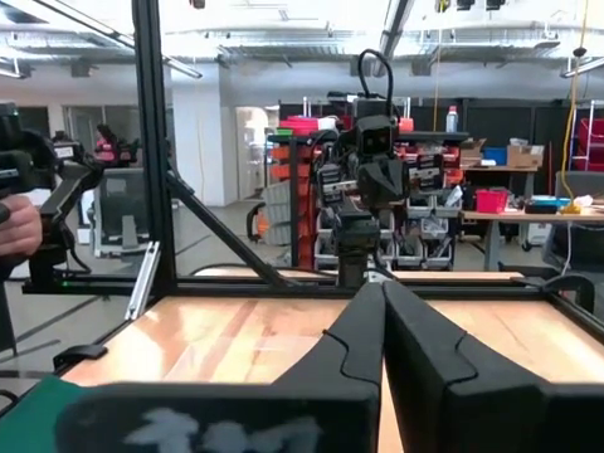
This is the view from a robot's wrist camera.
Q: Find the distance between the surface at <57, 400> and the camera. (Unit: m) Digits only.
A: 0.45
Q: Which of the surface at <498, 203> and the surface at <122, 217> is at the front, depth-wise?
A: surface at <498, 203>
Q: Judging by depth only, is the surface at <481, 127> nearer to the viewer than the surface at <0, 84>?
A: Yep.
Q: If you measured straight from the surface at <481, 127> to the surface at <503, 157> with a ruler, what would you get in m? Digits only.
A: 0.36
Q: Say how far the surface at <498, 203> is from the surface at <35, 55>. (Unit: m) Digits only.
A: 5.07
